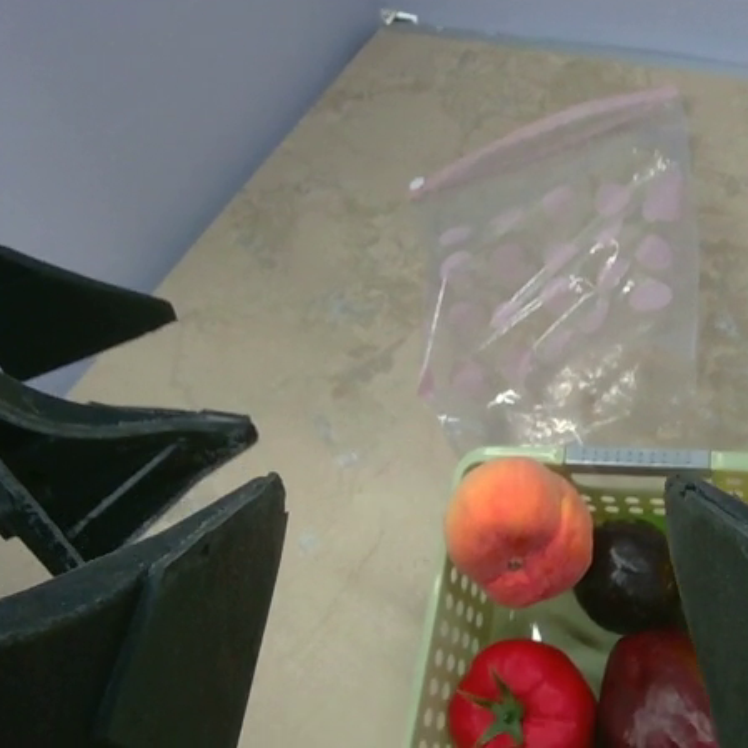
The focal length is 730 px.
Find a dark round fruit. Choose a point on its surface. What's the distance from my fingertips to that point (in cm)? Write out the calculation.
Where the fingertips would meet: at (474, 486), depth ≈ 14.8 cm
Dark round fruit: at (628, 597), depth ≈ 38.7 cm
Forward = object depth − fingertip depth = 38.7 − 14.8 = 23.9 cm
Right of the fingertips ≈ 8.0 cm
Down from the fingertips ≈ 10.2 cm
Straight-line distance = √(forward² + right² + down²) = √(23.9² + 8.0² + 10.2²) = 27.2 cm
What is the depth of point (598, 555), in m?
0.40
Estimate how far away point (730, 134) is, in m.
0.60
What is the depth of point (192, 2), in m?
0.70
